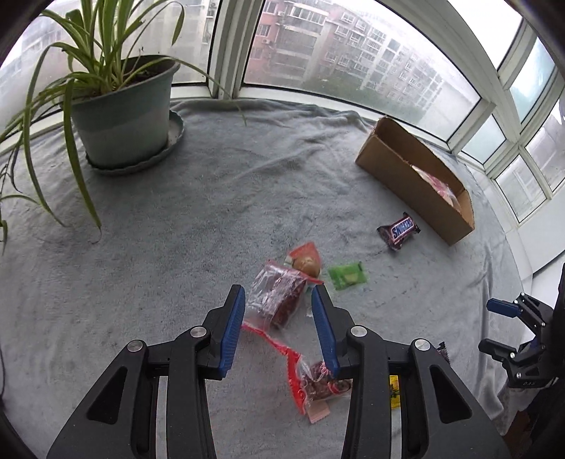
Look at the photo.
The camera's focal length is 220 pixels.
Input: Can you tell if the grey blanket @ (212,197) is more than 10 cm away from the camera? Format: JSON
Output: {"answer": true}
Input: Which sits closer to the camera, the green packet @ (348,277) or the cardboard box @ (392,166), in this frame? Format: JSON
Output: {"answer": "green packet"}
Input: Compute the depth of the point at (335,244) in camera coordinates. (in centimetres) Format: JSON
Output: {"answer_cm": 23.9}
Input: Could you estimate how far the point at (316,403) is from the camera (centimetres)? Format: JSON
Output: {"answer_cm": 14.5}
